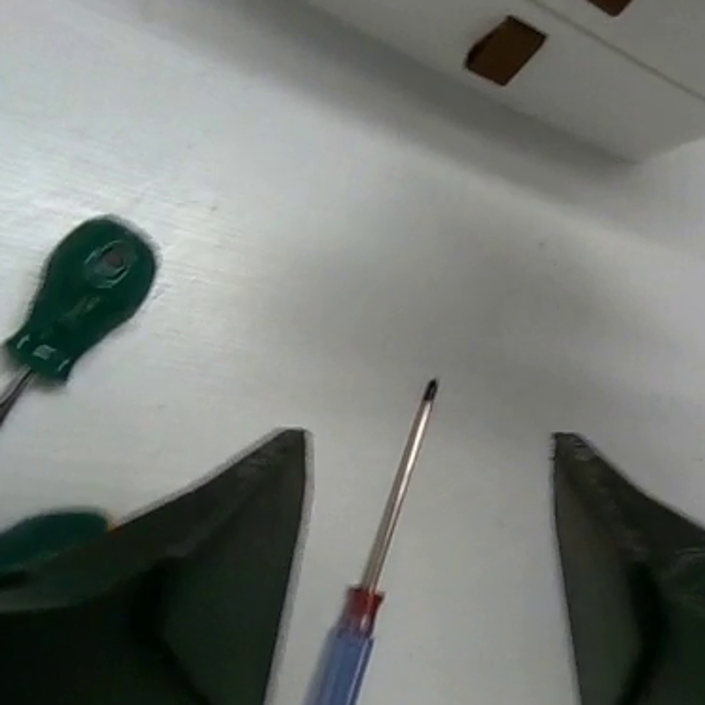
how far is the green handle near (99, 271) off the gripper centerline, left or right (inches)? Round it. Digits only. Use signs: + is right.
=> -5
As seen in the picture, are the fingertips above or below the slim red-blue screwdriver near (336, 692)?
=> above
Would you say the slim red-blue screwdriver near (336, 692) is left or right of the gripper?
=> left
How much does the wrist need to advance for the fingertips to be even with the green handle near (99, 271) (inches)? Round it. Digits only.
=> 4
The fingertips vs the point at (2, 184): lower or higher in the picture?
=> lower
